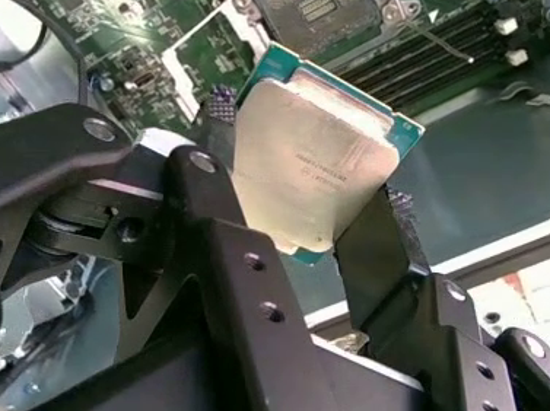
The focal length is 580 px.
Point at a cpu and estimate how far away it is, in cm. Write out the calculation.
Location: (315, 159)
Opposite edges: (235, 120), (368, 198)
Size in the image = √((368 − 235)² + (198 − 120)²) = 154 px
Real size ≈ 3.9 cm
Distance from the camera = focal length × real size / size in the image = 580 × 3.9 / 154 = 14.7 cm
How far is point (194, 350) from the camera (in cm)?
7.6
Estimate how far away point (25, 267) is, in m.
0.096
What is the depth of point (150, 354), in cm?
7.4
